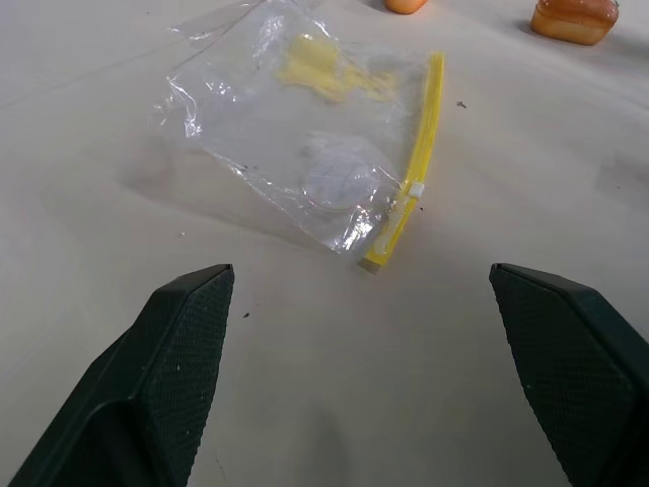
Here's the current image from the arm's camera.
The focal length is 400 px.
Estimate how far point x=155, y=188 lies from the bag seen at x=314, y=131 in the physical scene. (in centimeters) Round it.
Somewhere around 10 centimeters.
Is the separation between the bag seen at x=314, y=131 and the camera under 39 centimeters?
Yes
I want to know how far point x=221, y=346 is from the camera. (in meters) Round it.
Its depth is about 0.09 meters.
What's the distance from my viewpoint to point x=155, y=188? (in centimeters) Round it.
Maybe 20 centimeters.
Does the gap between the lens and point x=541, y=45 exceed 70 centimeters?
No
